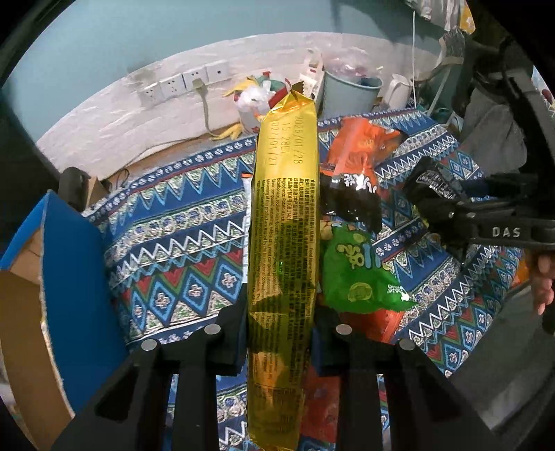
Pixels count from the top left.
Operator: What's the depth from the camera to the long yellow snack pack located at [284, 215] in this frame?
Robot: Its depth is about 3.5 inches.
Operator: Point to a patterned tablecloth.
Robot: [173, 243]
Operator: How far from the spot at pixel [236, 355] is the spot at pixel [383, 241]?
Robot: They're about 9.1 inches apart.
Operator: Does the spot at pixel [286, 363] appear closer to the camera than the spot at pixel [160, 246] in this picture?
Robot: yes
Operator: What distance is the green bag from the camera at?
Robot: Its depth is about 5.5 inches.
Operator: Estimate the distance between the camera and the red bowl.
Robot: I can't answer that: there isn't a red bowl in the photo.
